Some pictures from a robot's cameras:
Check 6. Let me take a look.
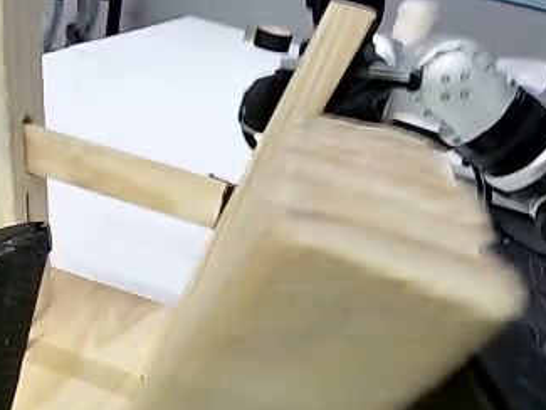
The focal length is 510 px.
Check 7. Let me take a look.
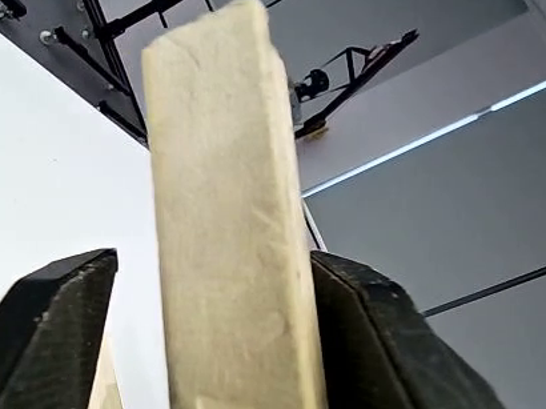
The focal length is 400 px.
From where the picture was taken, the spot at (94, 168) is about 43.7 cm away.
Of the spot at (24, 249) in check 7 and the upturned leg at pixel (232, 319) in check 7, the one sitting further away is the spot at (24, 249) in check 7.
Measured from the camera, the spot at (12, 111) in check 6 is 23.3 cm away.
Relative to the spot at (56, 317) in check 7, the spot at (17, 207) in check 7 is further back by 22.0 cm.
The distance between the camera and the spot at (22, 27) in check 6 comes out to 22.5 cm.
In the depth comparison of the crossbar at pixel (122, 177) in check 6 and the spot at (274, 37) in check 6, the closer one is the crossbar at pixel (122, 177) in check 6.
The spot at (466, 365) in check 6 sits 6.2 cm from the camera.
